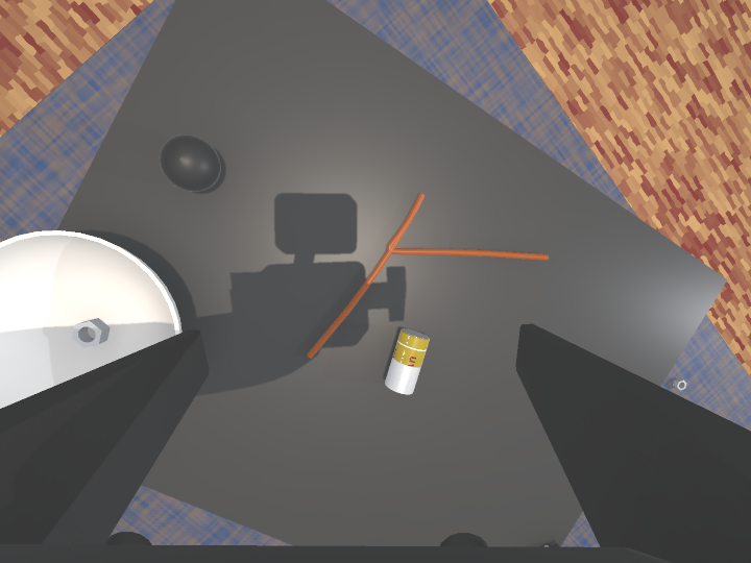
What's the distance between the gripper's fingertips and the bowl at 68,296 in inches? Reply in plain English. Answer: roughly 11.0 inches
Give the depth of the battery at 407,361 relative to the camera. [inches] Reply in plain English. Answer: Depth: 11.1 inches.
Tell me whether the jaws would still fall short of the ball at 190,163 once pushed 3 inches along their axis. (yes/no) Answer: yes
